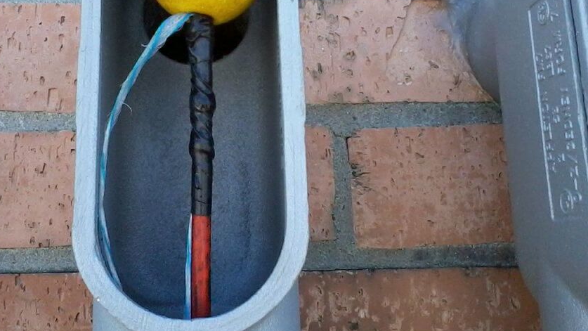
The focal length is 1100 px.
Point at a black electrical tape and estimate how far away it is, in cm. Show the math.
Pixel: (200, 111)
Endpoints: (200, 14), (201, 214)
Size in the image = sqrt((201 - 200)^2 + (214 - 14)^2) = 200 px
Physical size ≈ 8.6 cm
Distance = focal length * physical size / size in the image = 1100 * 8.6 / 200 = 47.3 cm
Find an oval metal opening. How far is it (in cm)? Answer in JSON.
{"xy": [167, 116], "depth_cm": 52.9}
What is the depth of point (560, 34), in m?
0.459
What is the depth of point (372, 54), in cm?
58.5
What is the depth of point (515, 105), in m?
0.504
